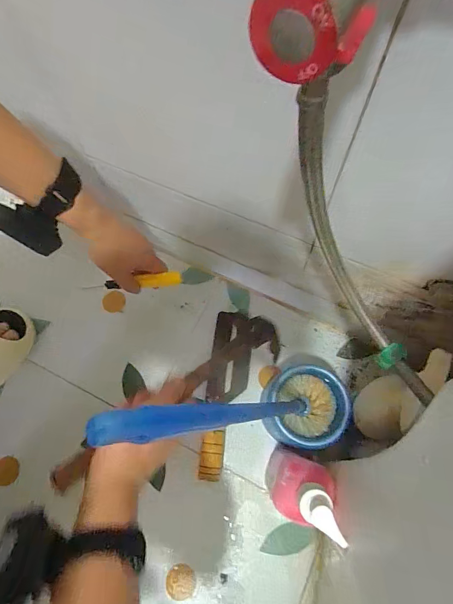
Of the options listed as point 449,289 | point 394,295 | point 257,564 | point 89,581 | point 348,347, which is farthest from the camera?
point 348,347

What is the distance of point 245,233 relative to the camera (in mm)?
445

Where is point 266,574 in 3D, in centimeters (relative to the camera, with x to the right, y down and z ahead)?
(5.4, 36.3, 45.3)

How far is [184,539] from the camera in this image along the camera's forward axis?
0.472 meters

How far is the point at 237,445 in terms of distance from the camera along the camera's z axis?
0.505 meters

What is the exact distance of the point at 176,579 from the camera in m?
0.457

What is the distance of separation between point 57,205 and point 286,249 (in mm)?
267

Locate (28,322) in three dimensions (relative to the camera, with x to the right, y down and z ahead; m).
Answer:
(-0.323, 0.033, 0.555)

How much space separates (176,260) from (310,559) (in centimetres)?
48.9

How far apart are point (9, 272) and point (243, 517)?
1.894 feet

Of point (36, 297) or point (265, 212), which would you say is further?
point (36, 297)

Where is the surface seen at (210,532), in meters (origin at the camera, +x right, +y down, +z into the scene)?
(-0.022, 0.322, 0.475)

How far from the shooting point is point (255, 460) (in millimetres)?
495

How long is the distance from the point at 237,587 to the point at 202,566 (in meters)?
0.052

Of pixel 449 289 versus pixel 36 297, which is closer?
pixel 449 289

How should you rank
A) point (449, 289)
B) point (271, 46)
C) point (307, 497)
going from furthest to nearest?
point (449, 289), point (307, 497), point (271, 46)

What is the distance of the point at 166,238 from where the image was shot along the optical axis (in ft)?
1.870

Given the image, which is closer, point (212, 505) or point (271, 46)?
point (271, 46)

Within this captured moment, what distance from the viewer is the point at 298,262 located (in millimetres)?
447

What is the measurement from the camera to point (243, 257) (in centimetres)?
50.7

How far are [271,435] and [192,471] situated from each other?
0.417ft

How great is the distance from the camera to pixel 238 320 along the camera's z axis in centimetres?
55.0

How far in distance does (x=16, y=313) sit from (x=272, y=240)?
43.2 centimetres
